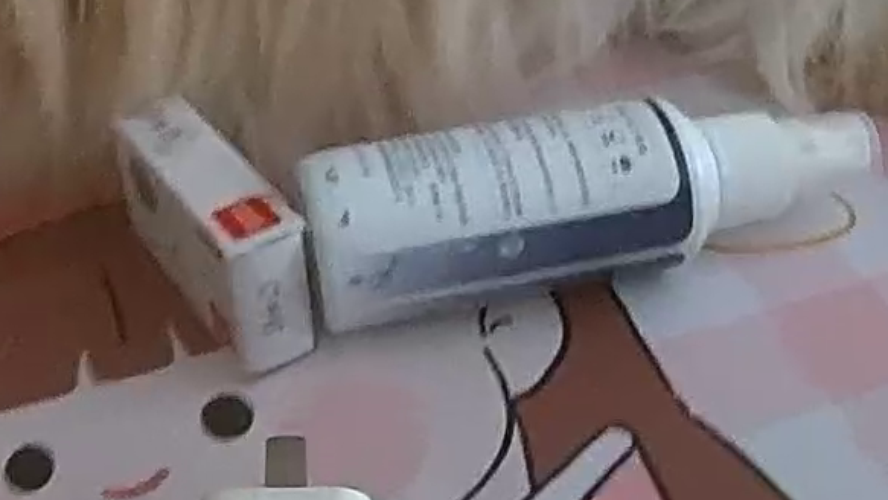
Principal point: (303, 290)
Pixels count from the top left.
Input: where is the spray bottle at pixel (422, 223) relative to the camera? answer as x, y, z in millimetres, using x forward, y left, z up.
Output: (193, -21, 15)
